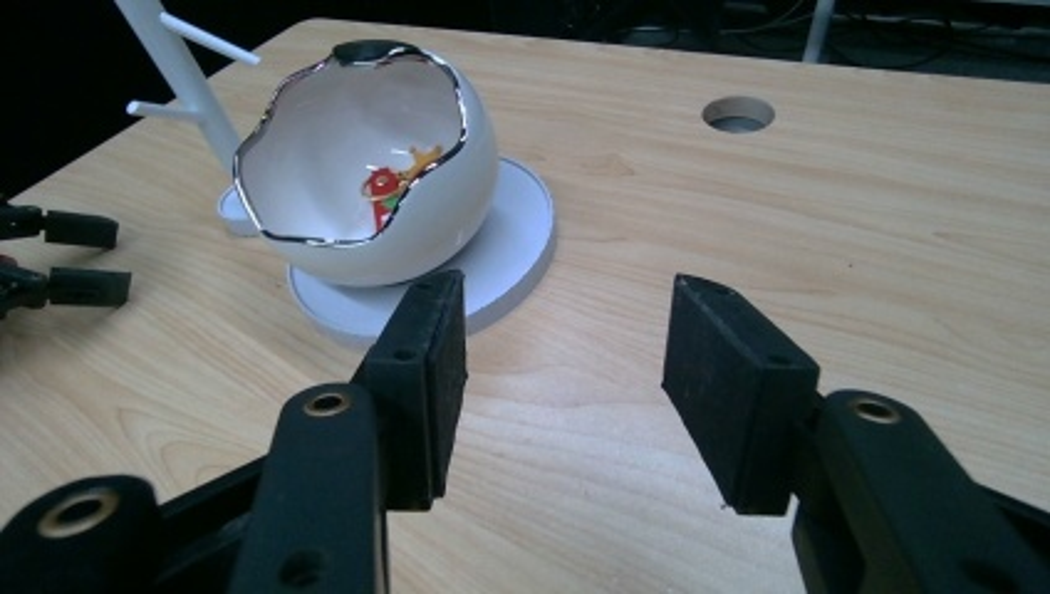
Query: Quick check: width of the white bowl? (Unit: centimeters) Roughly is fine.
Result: Approx. 12 cm.
